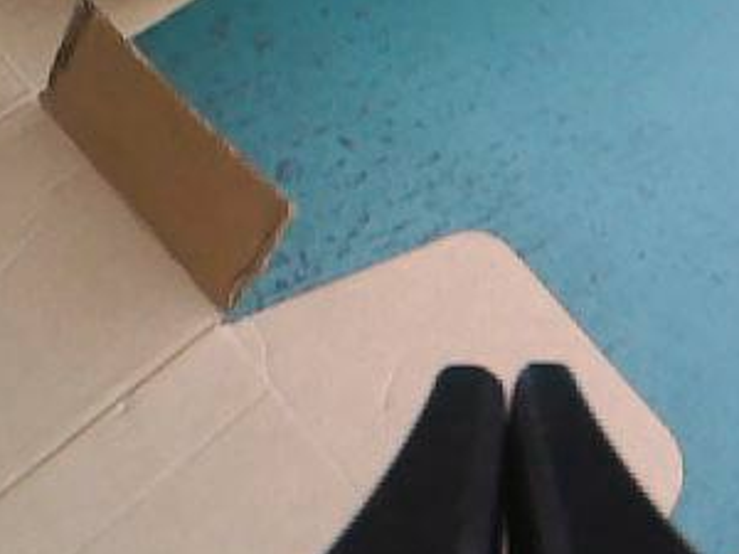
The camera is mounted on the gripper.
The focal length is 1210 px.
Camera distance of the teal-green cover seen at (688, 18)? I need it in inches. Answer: 19.0 inches or so.
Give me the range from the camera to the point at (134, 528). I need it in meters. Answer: Roughly 0.404 meters from the viewpoint.
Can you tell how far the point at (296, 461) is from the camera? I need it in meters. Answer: It's about 0.418 meters away.
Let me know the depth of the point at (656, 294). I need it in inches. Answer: 18.0 inches.
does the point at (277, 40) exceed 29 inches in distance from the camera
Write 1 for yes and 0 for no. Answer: 0
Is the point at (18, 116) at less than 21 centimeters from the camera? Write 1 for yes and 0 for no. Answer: 0
